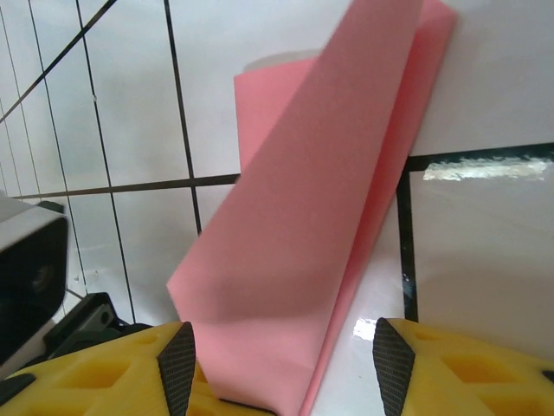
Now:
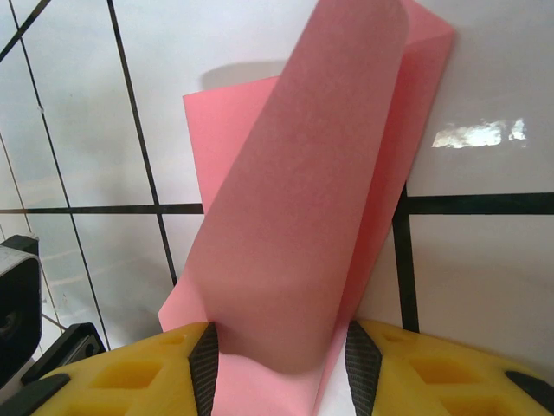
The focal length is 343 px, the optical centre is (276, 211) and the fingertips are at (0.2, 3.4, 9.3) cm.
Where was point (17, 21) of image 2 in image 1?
[82, 22]
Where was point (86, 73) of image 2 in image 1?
[138, 65]
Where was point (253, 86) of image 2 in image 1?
[292, 67]
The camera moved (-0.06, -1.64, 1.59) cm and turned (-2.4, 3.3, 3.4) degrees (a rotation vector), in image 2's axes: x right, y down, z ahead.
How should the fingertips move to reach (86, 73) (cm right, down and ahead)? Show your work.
In image 1: (138, 65)
Lens distortion: small
Without the rotation = (138, 65) rotated by (2.4, -3.3, -3.4) degrees = (102, 53)
Disparity in y = 53 - 73 = -20 px
Pixels from centre = 53 - 211 = -158 px
Depth = (focal length · move down - pixels from centre · move ahead) / disparity = (343 · (-1.64) - (-158) · 1.59) / (-20) = (-562.52 - (-251.22)) / (-20) = -311.3 / (-20) = 15.6 cm
Right of the camera = (x - centre x) · depth / focal length = (86 - 276) · 15.6 / 343 = -8.6 cm
Down from the camera = (y - centre y) · depth / focal length = (73 - 211) · 15.6 / 343 = -6.3 cm
Offset = (right, down, depth) - fingertips = (-8.6, -6.3, 15.6) - (0.2, 3.4, 9.3) = (-8.8, -9.7, 6.3) cm
Between the fingers? no
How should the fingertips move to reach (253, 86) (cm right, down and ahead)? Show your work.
In image 1: (292, 67)
Lens distortion: small
Without the rotation = (292, 67) rotated by (2.4, -3.3, -3.4) degrees = (263, 50)
Disparity in y = 50 - 86 = -36 px
Pixels from centre = 50 - 211 = -161 px
Depth = (focal length · move down - pixels from centre · move ahead) / disparity = (343 · (-1.64) - (-161) · 1.59) / (-36) = (-562.52 - (-255.99)) / (-36) = -306.53 / (-36) = 8.5 cm
Right of the camera = (x - centre x) · depth / focal length = (253 - 276) · 8.5 / 343 = -0.6 cm
Down from the camera = (y - centre y) · depth / focal length = (86 - 211) · 8.5 / 343 = -3.1 cm
Offset = (right, down, depth) - fingertips = (-0.6, -3.1, 8.5) - (0.2, 3.4, 9.3) = (-0.8, -6.5, -0.8) cm
Between the fingers? no
